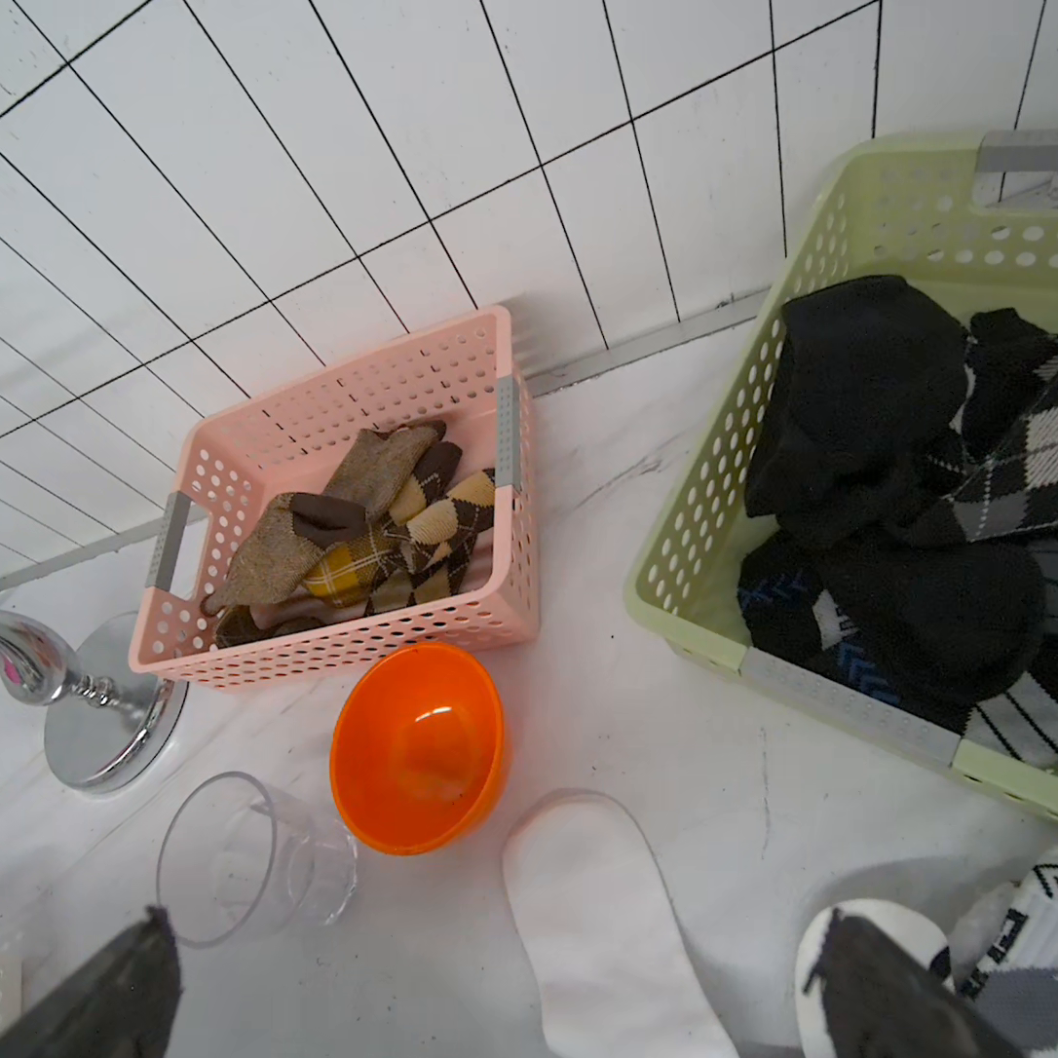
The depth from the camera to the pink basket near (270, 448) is 56.8 centimetres.
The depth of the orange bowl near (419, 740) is 40.5 centimetres.
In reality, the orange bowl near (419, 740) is 10.6 centimetres wide.
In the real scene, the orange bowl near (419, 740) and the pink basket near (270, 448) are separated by 29.8 centimetres, point to point.
